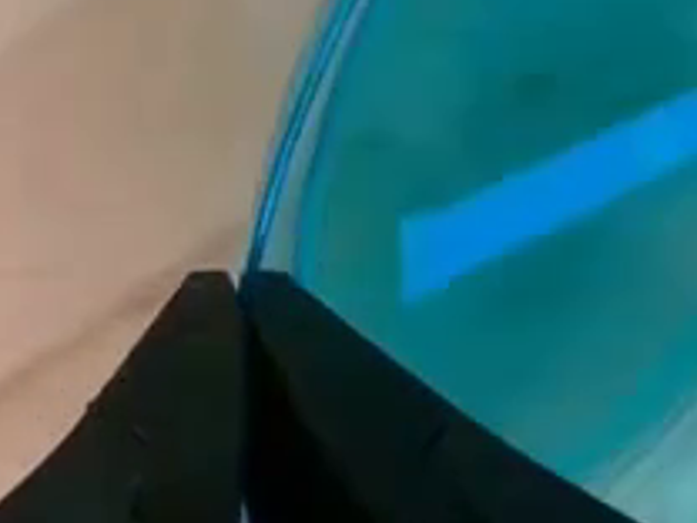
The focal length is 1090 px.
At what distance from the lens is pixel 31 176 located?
17.7 cm

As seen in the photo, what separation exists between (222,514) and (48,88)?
0.126 m

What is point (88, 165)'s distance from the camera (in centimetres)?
18.0

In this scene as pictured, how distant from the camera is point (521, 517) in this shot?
2.58 inches

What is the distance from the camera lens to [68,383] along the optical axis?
19.0 cm

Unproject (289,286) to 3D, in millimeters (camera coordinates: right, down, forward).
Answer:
(-6, 2, 104)

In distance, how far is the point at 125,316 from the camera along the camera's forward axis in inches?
7.45

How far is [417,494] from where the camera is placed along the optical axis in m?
0.068

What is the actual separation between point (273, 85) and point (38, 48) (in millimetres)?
40

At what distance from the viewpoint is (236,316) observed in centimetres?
9.5

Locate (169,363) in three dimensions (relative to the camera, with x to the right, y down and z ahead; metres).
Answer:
(-0.014, 0.008, 0.083)

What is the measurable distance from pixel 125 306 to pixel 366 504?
0.128 metres

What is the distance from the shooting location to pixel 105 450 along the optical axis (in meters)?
0.068

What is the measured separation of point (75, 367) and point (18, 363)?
0.033 feet

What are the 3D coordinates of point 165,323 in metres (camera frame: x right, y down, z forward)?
(-0.016, 0.005, 0.092)

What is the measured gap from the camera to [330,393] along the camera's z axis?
8.1cm
